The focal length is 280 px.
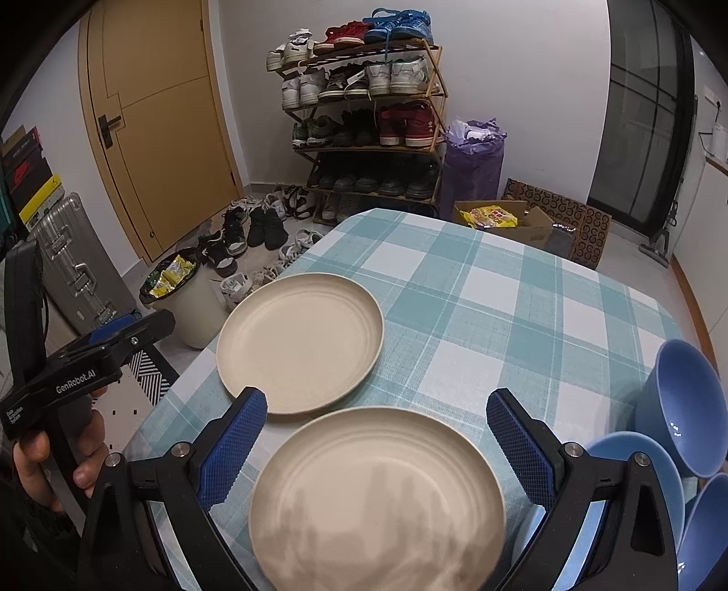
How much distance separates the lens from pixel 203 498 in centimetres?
5.4

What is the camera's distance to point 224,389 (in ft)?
0.907

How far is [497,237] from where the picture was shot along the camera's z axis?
44.7 cm

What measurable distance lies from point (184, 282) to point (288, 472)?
734 millimetres

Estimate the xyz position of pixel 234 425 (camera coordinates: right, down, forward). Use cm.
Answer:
(-4.8, 3.8, 8.1)

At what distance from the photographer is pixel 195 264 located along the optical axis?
0.744 m

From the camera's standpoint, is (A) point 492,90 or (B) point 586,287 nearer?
(B) point 586,287

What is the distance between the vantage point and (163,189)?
1.236m

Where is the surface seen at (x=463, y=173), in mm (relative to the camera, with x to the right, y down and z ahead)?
(284, -458, 799)

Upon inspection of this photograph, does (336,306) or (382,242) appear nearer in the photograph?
(336,306)

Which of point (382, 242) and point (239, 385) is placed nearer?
point (239, 385)

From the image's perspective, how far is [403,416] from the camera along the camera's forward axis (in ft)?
0.718

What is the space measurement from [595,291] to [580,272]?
0.151 feet

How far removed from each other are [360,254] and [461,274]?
6.27 inches

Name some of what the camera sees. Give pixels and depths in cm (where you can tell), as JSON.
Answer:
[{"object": "suitcase", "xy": [73, 264]}, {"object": "purple bag", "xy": [473, 168], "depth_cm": 76.5}, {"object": "checked tablecloth", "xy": [478, 296], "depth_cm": 35.5}, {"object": "cardboard box", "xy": [531, 229], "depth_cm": 76.0}]

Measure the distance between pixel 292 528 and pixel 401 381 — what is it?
0.177 metres

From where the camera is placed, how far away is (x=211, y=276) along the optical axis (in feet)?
3.784

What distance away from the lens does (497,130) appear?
0.769 meters
